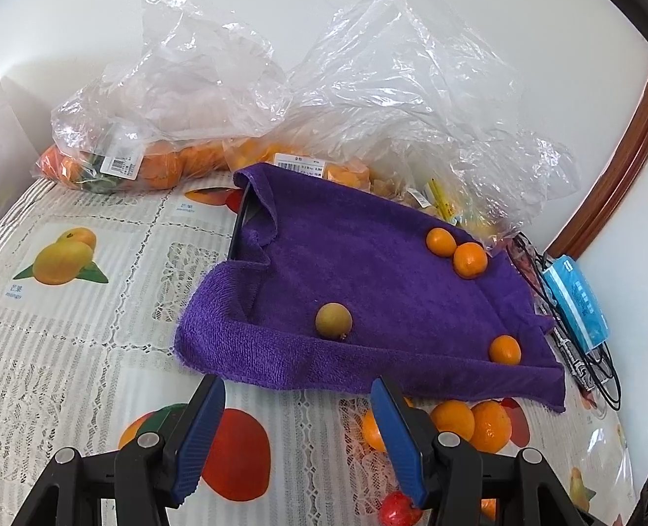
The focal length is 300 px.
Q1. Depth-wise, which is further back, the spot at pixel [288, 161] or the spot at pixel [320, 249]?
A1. the spot at pixel [288, 161]

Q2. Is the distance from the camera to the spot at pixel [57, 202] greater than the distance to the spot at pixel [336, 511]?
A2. yes

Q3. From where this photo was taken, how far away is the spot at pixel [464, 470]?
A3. 0.058 m

